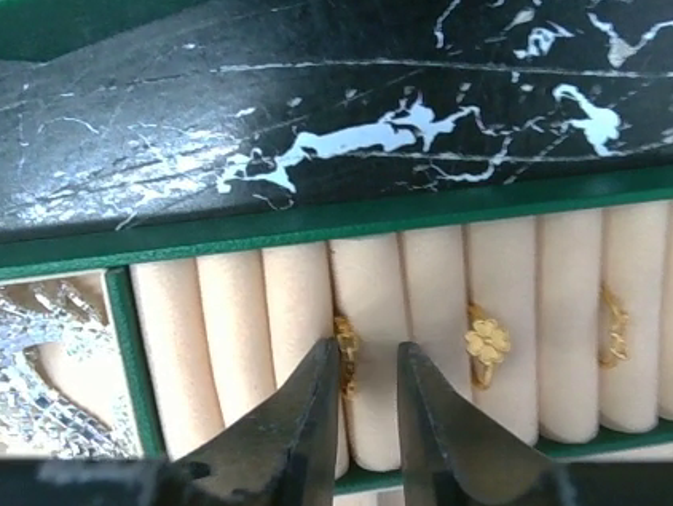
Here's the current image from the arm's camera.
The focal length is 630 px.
Q: In terms of distance from the camera, does pixel column 118, row 411 exceed pixel column 299, row 492?
A: Yes.
Q: Distance, pixel column 299, row 492 to pixel column 118, row 411, in inches? Digits only.
A: 4.4
Q: From the camera, how far is pixel column 303, row 229, in inches? Digits only.
A: 5.5
Q: Distance of pixel column 185, row 270 from the lens, in inches? Digits only.
A: 5.6
